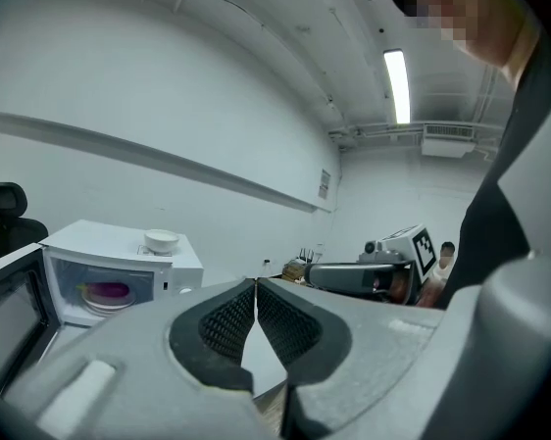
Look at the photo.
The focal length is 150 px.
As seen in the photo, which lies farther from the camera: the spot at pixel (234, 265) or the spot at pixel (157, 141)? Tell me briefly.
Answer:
Farther: the spot at pixel (234, 265)
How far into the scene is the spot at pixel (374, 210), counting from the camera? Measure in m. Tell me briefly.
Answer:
Approximately 2.94 m.
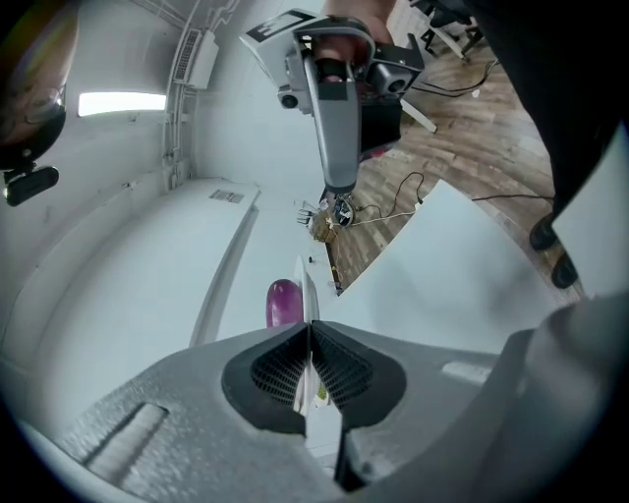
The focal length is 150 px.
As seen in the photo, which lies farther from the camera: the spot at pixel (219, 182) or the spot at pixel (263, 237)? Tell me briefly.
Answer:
Farther: the spot at pixel (219, 182)
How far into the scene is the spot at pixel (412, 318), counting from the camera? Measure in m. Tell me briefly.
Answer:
Approximately 0.22 m.
